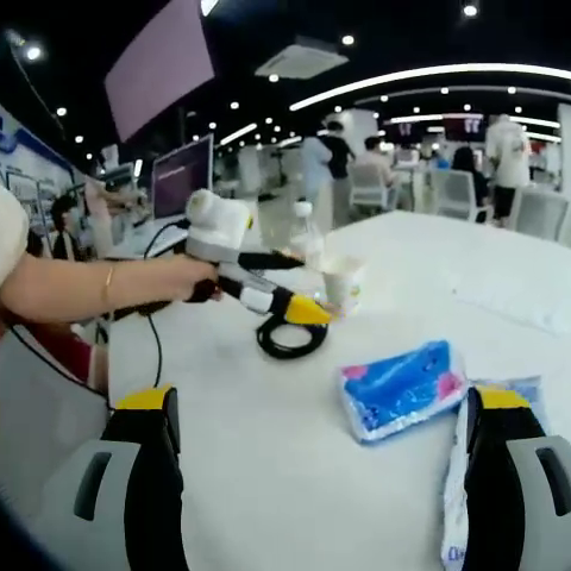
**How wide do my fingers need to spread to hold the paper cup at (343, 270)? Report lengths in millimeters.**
59

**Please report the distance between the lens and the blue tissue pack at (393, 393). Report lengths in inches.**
9.5

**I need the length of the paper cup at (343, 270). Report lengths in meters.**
0.100

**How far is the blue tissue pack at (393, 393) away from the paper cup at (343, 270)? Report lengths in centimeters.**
22.2

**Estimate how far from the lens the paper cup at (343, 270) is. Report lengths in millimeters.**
412

